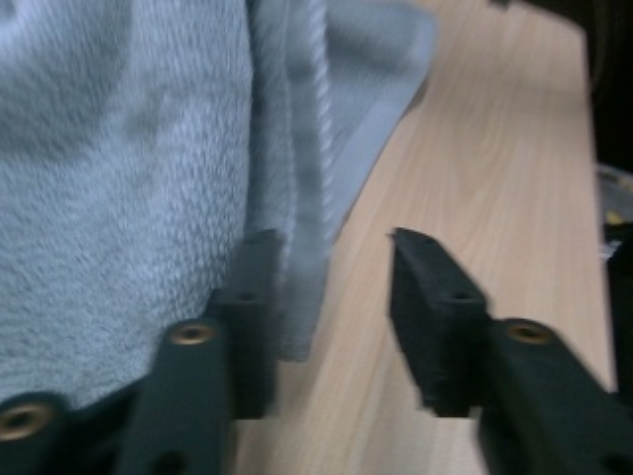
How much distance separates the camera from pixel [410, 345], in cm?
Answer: Estimated at 9 cm.
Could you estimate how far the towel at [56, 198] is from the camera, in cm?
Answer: Looks like 16 cm.
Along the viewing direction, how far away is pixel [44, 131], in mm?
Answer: Roughly 167 mm from the viewpoint.
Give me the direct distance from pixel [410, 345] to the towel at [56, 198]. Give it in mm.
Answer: Approximately 147 mm.
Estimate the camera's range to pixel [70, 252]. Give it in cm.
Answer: Estimated at 15 cm.
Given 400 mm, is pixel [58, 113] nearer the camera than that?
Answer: Yes
